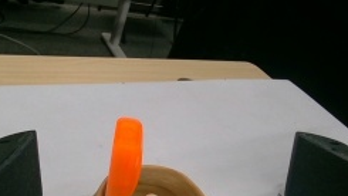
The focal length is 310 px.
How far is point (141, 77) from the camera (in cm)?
49.4
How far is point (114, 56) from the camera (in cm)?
175.5
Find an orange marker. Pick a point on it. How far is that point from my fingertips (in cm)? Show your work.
Where the fingertips would meet: pixel (170, 150), depth ~ 11.2 cm
Orange marker: pixel (125, 162), depth ~ 15.5 cm
Ahead = object depth - fingertip depth = 15.5 - 11.2 = 4.3 cm
Right of the fingertips ~ -1.9 cm
Down from the fingertips ~ 0.7 cm
Distance = sqrt(ahead**2 + right**2 + down**2) = sqrt(4.3**2 + (-1.9)**2 + 0.7**2) = 4.8 cm
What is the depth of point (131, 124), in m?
0.158
